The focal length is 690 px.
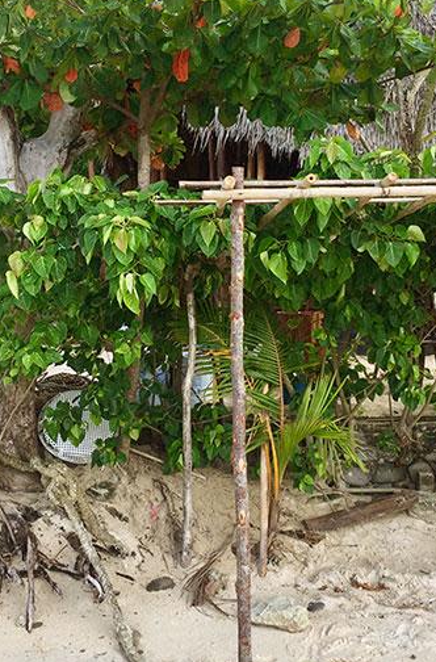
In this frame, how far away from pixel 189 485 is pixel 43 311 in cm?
121

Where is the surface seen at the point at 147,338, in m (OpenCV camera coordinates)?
(-0.36, 0.03, 3.48)

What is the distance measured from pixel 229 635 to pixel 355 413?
5.05 feet

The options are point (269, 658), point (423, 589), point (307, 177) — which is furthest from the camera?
point (423, 589)

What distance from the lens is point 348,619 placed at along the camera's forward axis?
135 inches

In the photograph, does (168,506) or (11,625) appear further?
(168,506)

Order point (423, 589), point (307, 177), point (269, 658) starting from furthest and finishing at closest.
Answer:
1. point (423, 589)
2. point (269, 658)
3. point (307, 177)

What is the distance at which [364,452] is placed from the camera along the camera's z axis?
15.2ft

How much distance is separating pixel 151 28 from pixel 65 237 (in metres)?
1.08

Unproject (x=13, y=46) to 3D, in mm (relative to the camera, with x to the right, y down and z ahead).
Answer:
(-984, -1369, 3190)

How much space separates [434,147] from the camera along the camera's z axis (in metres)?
3.00

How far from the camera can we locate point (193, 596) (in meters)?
3.60

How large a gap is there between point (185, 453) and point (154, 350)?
692 millimetres

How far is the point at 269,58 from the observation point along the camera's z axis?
3.19 metres

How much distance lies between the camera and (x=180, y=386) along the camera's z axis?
169 inches

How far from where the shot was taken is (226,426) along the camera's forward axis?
400cm

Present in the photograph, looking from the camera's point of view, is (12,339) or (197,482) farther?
(197,482)

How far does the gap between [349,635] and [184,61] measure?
9.00 ft

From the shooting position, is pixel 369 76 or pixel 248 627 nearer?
pixel 248 627

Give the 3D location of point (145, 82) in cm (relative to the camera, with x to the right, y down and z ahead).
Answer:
(-37, -128, 344)

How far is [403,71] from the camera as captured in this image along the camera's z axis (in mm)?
3418

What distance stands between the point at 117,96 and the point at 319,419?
2.03 m

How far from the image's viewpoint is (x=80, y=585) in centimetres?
367
